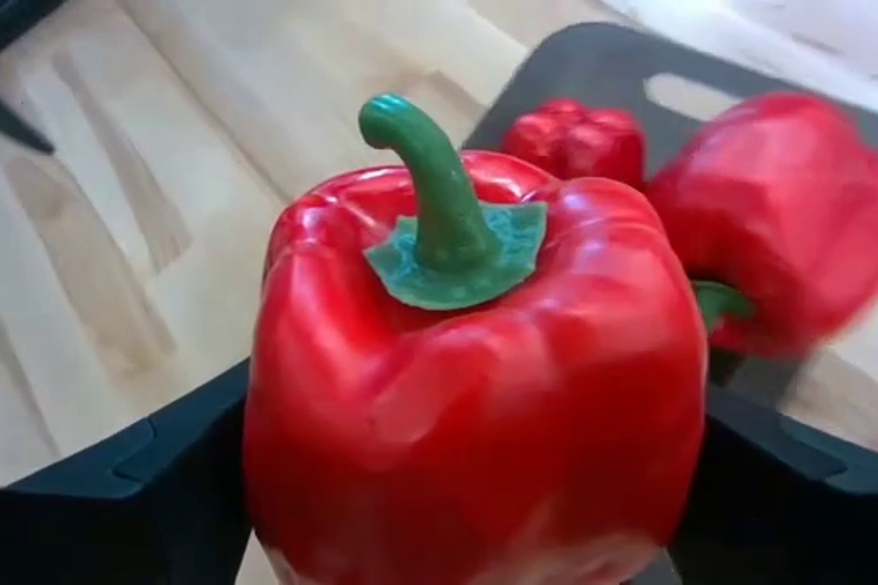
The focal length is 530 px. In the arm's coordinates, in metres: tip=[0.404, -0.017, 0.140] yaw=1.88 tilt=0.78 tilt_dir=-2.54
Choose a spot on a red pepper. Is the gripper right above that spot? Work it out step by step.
Red pepper: at (472, 366)
Going straight down, the gripper lands at: (458, 381)
Offset right in the image ≈ 0.010 m
Offset up in the image ≈ -0.008 m (measured parallel to the ground, though from here the point appears above the landing spot)
Image right, in the arm's axes = (cos(yaw), sin(yaw)) = (cos(1.88), sin(1.88)) = (-0.304, 0.953)
Image up, in the arm's axes = (-sin(yaw), cos(yaw)) = (-0.953, -0.304)
Move = offset right * image right + offset up * image up = 0.010 * (-0.304, 0.953) + (-0.008) * (-0.953, -0.304) = (0.005, 0.012) m
New position = tip + move = (0.404, -0.017) + (0.005, 0.012) = (0.409, -0.005) m
Distance to move = sqrt(0.005^2 + 0.012^2) = 0.013 m
Lined up (within 0.02 m)? 0.013 < 0.02, so yes
